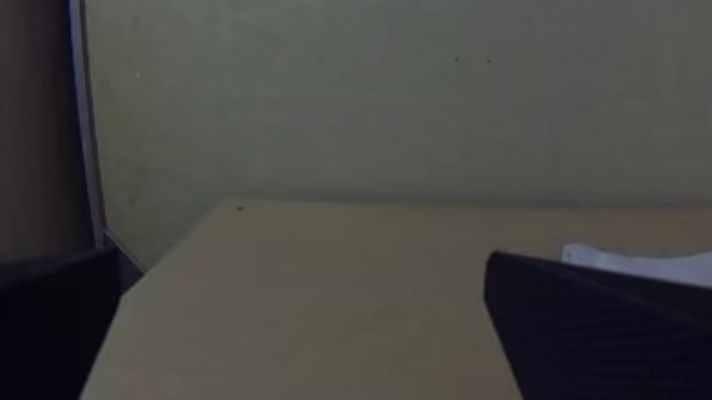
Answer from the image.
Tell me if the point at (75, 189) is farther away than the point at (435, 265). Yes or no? yes
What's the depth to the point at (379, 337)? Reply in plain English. The point at (379, 337) sits about 371 millimeters away.
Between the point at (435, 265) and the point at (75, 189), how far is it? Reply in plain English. It's about 455 millimeters.
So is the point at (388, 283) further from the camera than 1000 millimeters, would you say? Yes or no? no
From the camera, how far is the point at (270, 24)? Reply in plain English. Maybe 574 millimeters.
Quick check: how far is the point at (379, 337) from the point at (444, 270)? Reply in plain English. It's about 102 millimeters.
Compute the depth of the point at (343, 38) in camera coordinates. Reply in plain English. It's 568 millimeters away.
